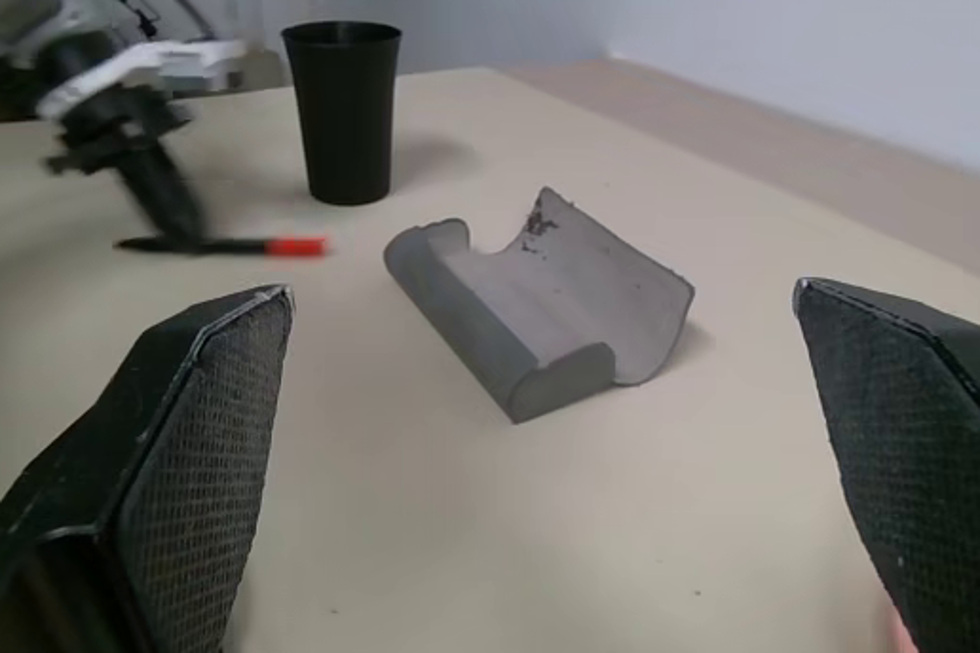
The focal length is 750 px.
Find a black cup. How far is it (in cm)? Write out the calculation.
Pixel: (352, 158)
Endpoints: (342, 21), (342, 204)
Span in pixels = 204 - 21 = 183 px
True span ≈ 12.9 cm
Distance = focal length * true span / span in pixels = 750 * 12.9 / 183 = 52.9 cm
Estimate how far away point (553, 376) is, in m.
0.334
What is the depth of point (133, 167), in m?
0.426
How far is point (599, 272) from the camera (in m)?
0.420
